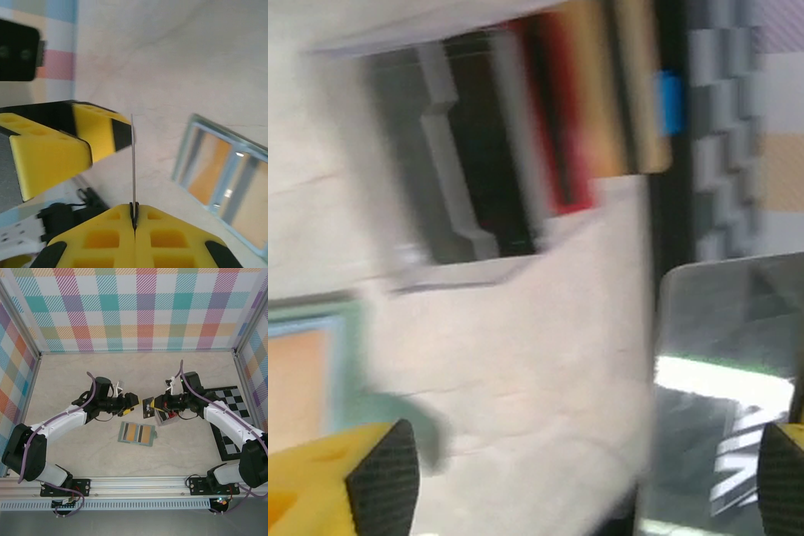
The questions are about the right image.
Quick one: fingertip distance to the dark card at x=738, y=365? approx. 0.04 m
